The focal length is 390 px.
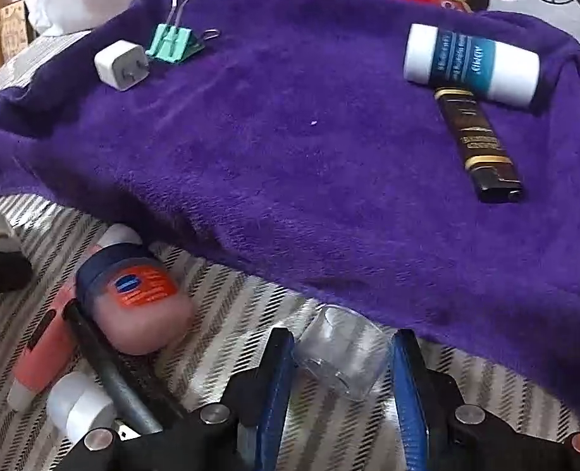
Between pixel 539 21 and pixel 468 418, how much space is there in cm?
24.6

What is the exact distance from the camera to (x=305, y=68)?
225 millimetres

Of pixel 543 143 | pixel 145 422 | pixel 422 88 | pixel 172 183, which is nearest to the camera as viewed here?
pixel 145 422

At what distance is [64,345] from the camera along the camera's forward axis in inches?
4.85

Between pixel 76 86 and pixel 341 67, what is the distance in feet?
0.604

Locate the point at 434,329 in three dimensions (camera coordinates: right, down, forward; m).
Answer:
(0.045, 0.030, 0.114)

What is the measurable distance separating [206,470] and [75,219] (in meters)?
0.152

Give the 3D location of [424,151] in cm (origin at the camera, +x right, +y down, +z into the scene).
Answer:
(6.2, -4.0, 17.2)

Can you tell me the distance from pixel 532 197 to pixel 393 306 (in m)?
0.094

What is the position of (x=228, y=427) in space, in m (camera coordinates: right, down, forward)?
(-0.014, 0.040, 0.075)

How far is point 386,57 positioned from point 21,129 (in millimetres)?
241

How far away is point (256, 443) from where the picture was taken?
7.2 cm

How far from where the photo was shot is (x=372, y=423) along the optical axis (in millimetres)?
109

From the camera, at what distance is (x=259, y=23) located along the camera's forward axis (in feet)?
0.861

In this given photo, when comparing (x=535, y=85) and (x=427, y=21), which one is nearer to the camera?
(x=535, y=85)

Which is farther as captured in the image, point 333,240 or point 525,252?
point 525,252

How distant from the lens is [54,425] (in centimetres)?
11.4

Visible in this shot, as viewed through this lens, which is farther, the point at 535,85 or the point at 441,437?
the point at 535,85

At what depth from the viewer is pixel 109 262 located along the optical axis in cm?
12.4

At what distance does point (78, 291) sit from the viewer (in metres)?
0.122

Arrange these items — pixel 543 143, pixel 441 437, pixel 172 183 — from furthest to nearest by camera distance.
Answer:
pixel 543 143
pixel 172 183
pixel 441 437

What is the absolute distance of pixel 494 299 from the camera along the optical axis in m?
0.093

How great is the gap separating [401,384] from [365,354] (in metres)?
0.024
